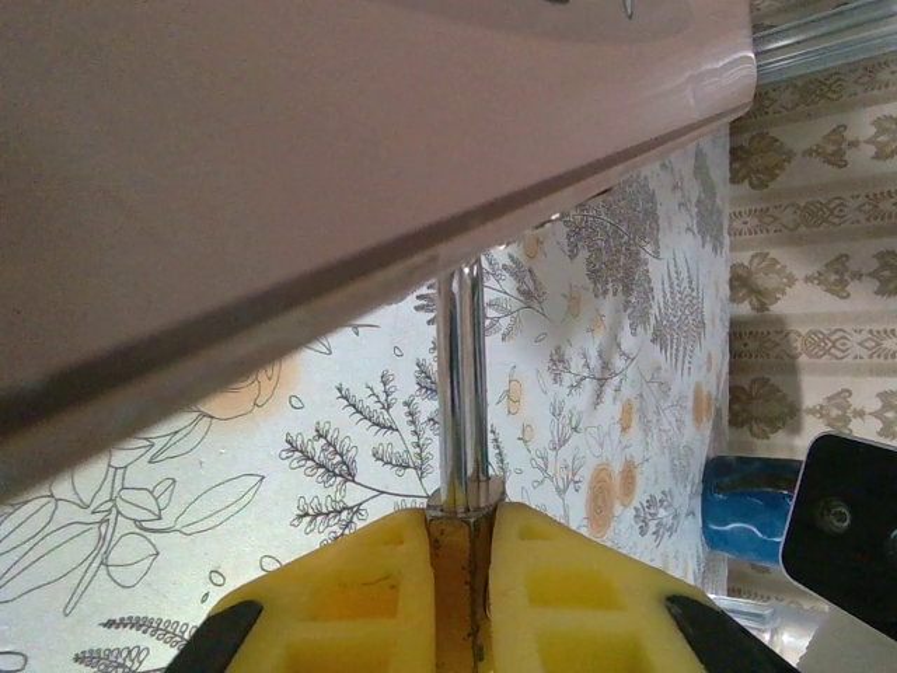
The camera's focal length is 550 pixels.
The gripper-frame vertical offset from the gripper line to the shackle seen at 463,379 comes out to 2.9cm up.
The camera is separated from the shackle seen at 463,379 by 8.4cm.
